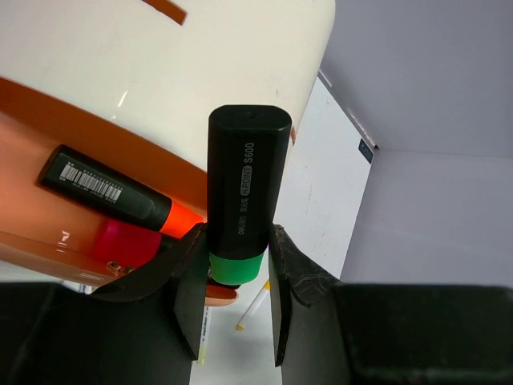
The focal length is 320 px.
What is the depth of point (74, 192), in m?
0.165
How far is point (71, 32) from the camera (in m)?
0.119
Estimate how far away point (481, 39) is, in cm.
48.2
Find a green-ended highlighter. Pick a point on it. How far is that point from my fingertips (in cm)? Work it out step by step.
Where the fingertips would meet: pixel (239, 231), depth ≈ 14.9 cm
Green-ended highlighter: pixel (248, 135), depth ≈ 9.3 cm
Forward = object depth - fingertip depth = 9.3 - 14.9 = -5.6 cm
Right of the fingertips ≈ 0.5 cm
Down from the fingertips ≈ -3.4 cm
Total distance = sqrt(forward^2 + right^2 + down^2) = sqrt((-5.6)^2 + 0.5^2 + (-3.4)^2) = 6.6 cm
